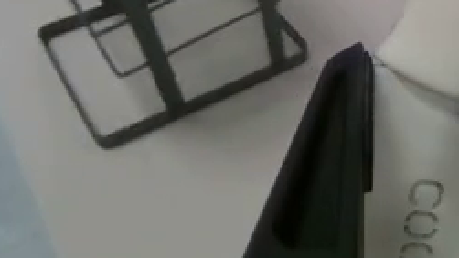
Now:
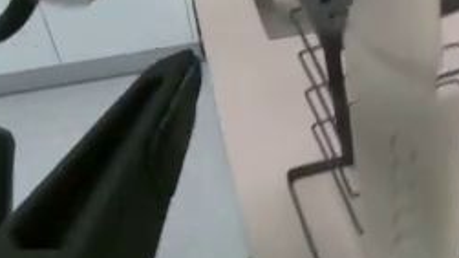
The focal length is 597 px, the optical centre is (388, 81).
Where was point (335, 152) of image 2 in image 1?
[90, 3]
